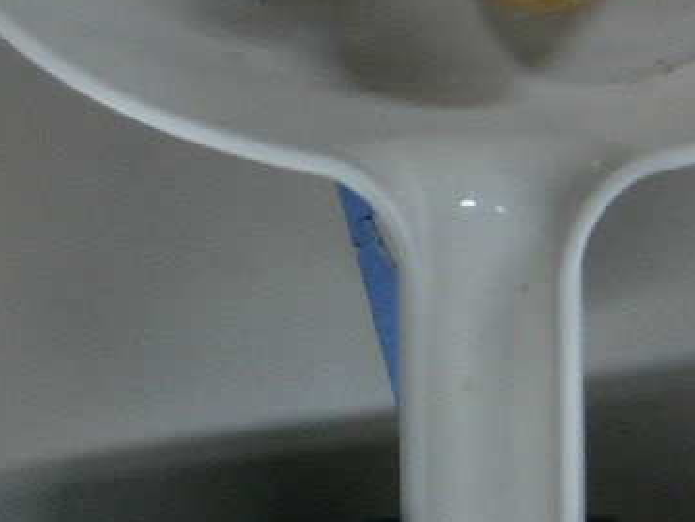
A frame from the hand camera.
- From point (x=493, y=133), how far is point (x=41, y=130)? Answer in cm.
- Approx. 12.0 cm
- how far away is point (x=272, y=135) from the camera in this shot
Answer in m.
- Approx. 0.158 m
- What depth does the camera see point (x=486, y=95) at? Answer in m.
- Approx. 0.203 m
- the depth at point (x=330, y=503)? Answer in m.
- Approx. 0.242 m
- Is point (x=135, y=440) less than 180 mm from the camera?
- No
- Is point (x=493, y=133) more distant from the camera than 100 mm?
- Yes
